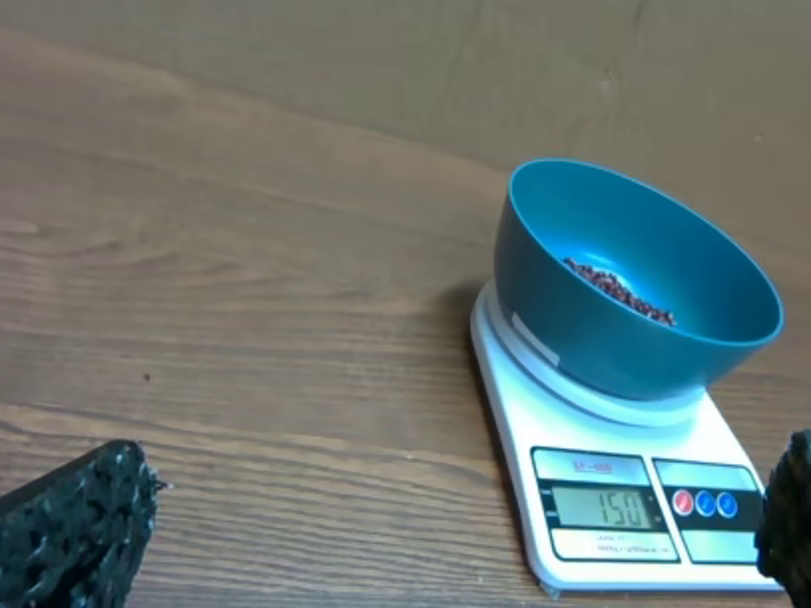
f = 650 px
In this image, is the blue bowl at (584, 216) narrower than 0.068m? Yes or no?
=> no
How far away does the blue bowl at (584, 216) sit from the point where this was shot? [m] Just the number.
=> 0.436
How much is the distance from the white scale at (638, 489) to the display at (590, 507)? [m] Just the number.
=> 0.034
